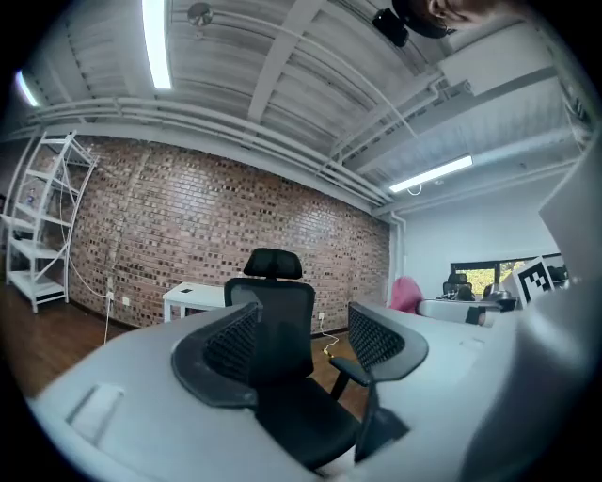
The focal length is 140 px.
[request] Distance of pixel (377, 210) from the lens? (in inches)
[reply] 111.8 in.
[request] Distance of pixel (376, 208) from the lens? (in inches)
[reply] 113.6 in.
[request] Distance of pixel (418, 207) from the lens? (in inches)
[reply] 86.1 in.
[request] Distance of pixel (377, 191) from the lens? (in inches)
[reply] 92.1 in.
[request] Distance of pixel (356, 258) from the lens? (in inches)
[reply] 99.8 in.
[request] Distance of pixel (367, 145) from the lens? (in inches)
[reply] 72.4 in.
